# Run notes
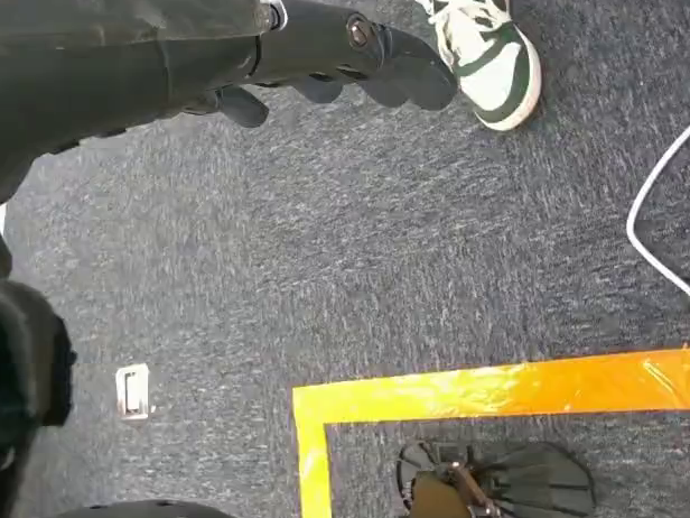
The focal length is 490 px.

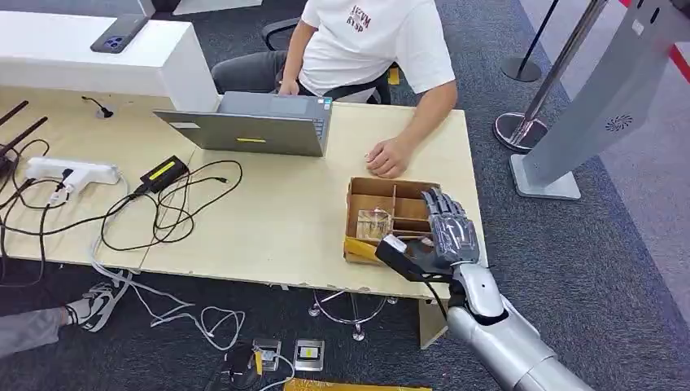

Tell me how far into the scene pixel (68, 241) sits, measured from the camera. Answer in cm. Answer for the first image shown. about 136.3 cm
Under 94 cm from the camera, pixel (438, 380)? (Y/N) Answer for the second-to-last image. Y
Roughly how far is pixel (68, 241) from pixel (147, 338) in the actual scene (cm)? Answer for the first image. about 49.9 cm
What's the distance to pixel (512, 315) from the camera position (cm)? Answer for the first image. about 61.0 cm
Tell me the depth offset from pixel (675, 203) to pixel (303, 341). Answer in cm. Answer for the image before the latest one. about 27.9 cm
